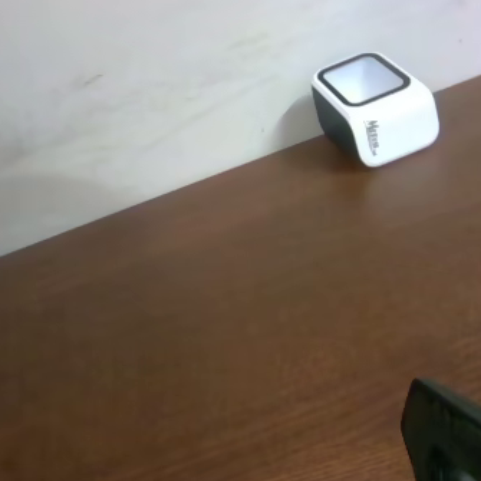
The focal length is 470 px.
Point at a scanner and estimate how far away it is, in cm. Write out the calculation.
Position in the image: (375, 108)
Edge pixels: (322, 129), (426, 87)
Size in pixels = √((426 - 322)² + (129 - 87)²) = 112 px
Physical size ≈ 12.1 cm
Depth = focal length × physical size / size in pixels = 470 × 12.1 / 112 = 50.8 cm
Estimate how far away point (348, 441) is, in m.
0.25
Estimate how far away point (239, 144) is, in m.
0.61
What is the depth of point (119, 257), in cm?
49.9
